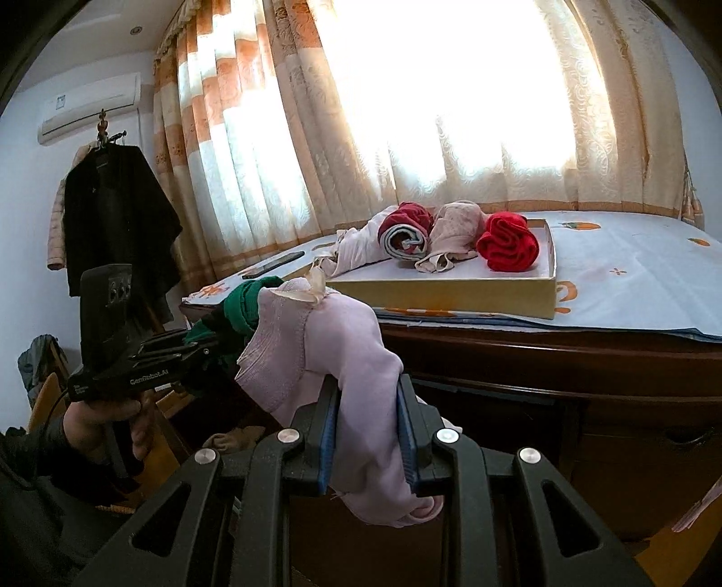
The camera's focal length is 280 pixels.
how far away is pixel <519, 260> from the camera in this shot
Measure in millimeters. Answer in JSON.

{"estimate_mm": 233}

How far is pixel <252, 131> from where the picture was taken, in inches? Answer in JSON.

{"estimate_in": 32.2}

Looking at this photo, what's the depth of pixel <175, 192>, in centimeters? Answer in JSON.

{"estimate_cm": 129.7}

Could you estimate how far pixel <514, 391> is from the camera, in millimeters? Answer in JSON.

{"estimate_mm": 172}

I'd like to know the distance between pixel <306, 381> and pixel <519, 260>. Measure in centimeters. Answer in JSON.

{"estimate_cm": 22.2}

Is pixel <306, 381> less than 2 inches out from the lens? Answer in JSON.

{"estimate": false}

